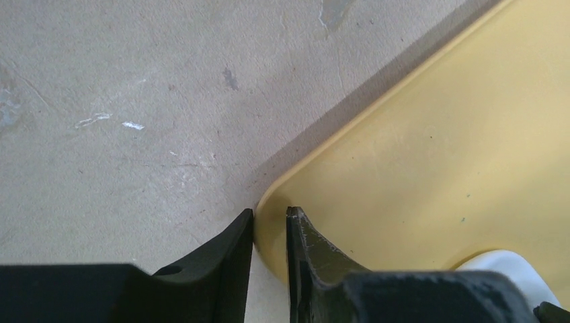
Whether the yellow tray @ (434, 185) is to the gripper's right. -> yes
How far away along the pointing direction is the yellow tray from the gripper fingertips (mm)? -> approximately 16 mm
